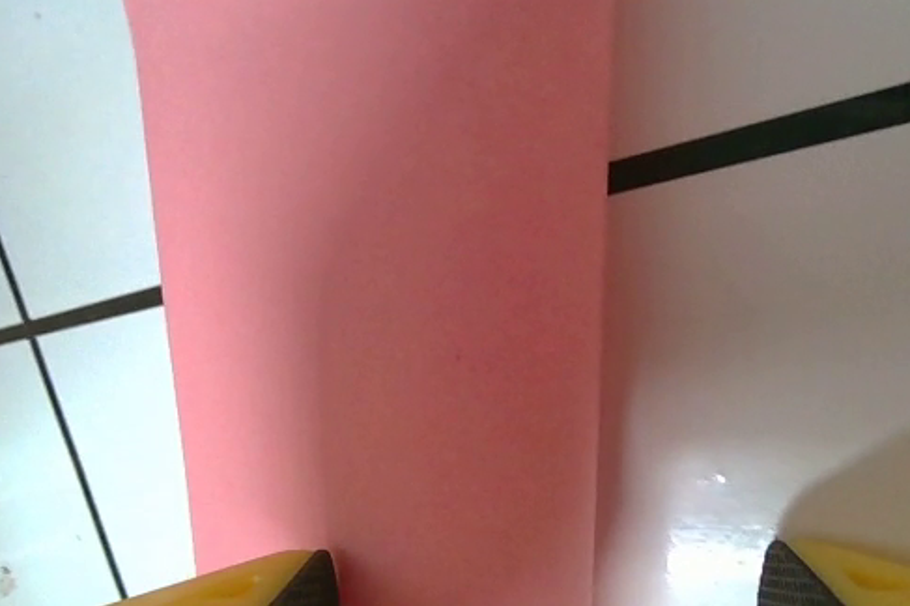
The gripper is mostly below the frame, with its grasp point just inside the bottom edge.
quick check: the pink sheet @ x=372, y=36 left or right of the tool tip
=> Left.
